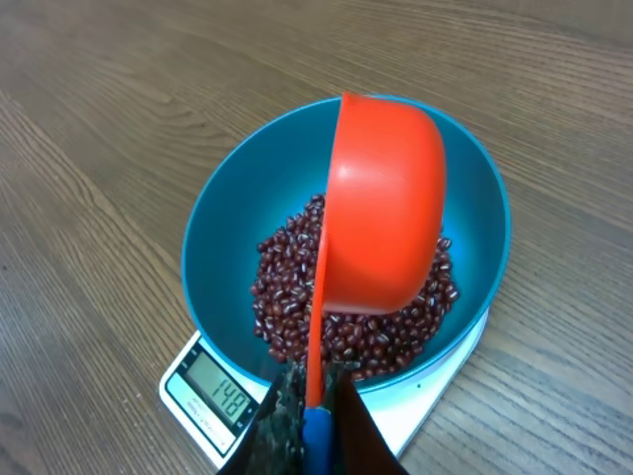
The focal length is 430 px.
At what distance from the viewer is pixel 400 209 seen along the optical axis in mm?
92

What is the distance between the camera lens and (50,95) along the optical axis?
543mm

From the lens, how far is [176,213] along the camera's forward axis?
15.29 inches

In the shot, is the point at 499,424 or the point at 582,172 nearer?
the point at 499,424

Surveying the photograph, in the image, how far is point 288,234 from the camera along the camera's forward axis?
28.4 centimetres

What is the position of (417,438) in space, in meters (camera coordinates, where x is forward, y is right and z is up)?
(0.250, 0.059, -0.118)

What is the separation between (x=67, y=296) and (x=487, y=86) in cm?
40.5

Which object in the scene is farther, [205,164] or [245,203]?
[205,164]

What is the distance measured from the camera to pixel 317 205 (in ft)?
0.96

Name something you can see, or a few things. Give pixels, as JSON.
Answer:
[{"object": "orange scoop", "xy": [384, 198]}]

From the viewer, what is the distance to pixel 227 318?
23.3cm

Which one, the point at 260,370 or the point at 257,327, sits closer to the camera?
the point at 260,370

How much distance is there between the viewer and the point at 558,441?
0.757ft

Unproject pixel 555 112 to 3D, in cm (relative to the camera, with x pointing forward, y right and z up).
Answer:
(32.9, 18.7, 9.8)

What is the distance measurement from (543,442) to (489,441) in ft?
0.09

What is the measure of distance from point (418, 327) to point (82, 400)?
261 millimetres

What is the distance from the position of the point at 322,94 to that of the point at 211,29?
0.20 m

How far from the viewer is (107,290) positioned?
367 millimetres
